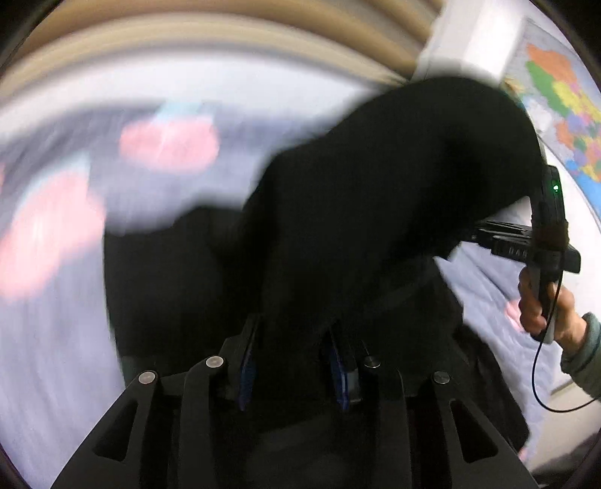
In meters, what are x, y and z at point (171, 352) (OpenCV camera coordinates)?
(-0.108, 0.082, 0.165)

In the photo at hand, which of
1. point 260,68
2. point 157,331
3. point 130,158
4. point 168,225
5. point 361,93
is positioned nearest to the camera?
point 157,331

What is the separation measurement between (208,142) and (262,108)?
250 millimetres

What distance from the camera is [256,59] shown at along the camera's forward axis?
41.9 centimetres

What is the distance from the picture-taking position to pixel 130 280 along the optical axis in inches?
7.29

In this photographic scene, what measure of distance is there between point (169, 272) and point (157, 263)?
0.018m

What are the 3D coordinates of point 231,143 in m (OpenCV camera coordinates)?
(-0.138, -0.237, 0.432)

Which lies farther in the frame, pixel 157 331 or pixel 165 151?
pixel 165 151

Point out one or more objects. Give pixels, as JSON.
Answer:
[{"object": "black garment", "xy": [376, 211]}, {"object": "coloured map", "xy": [564, 94]}]

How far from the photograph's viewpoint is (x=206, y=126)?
16.27 inches

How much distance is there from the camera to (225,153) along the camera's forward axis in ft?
1.380

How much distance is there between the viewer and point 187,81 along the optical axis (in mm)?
385

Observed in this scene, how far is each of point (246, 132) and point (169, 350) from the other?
0.457m

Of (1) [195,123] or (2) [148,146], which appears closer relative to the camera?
(2) [148,146]

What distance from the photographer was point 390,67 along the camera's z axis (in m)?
0.554

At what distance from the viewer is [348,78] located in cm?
57.5

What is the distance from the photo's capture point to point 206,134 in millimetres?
406

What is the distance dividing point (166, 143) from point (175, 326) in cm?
35.9
